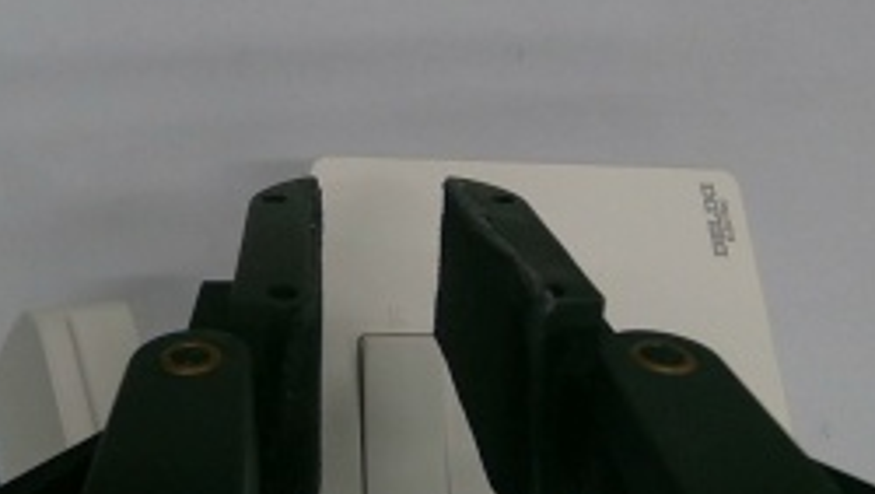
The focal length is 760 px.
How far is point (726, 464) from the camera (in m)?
0.061
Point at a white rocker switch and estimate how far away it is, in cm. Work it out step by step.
Pixel: (404, 369)
Edge pixels: (365, 429), (442, 429)
Span in the image = 442 - 365 = 77 px
Real span ≈ 1.3 cm
Depth = focal length * real span / span in the image = 760 * 1.3 / 77 = 12.8 cm
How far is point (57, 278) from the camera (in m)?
0.152
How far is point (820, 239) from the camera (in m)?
0.172
